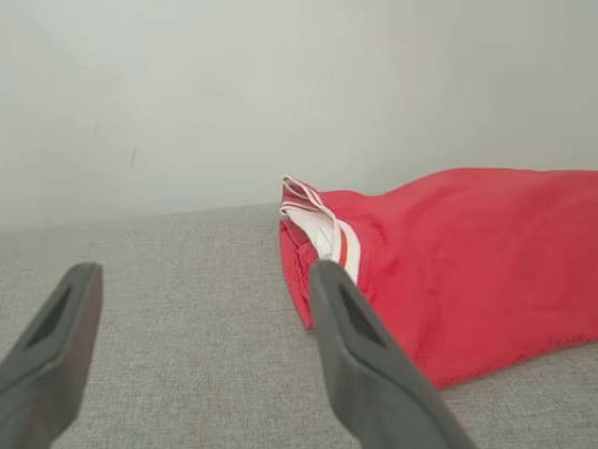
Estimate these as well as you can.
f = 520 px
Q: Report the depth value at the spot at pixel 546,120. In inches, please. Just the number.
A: 22.2
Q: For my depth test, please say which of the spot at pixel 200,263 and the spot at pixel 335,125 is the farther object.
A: spot at pixel 335,125
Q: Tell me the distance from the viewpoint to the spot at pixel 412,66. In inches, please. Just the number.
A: 20.6
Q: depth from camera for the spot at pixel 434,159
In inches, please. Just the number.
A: 22.4
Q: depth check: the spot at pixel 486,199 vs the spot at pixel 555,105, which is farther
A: spot at pixel 555,105
